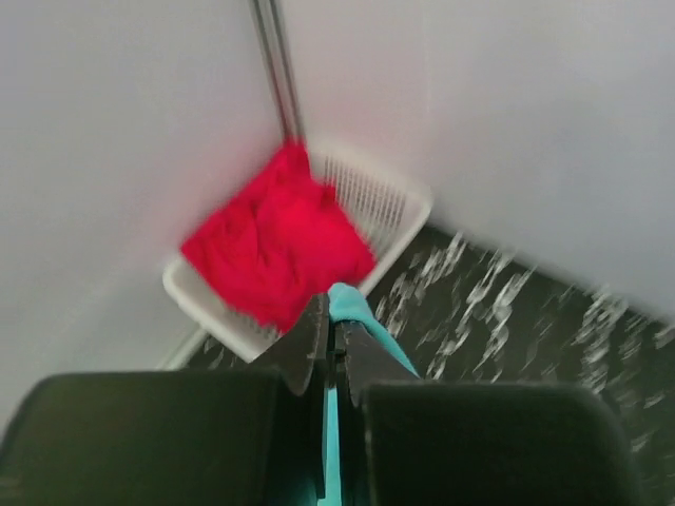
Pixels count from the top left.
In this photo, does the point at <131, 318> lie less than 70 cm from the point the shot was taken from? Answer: Yes.
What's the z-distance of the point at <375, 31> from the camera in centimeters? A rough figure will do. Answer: 49 cm.
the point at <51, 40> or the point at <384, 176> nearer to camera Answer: The point at <51, 40>.
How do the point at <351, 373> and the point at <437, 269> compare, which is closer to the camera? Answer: The point at <351, 373>.
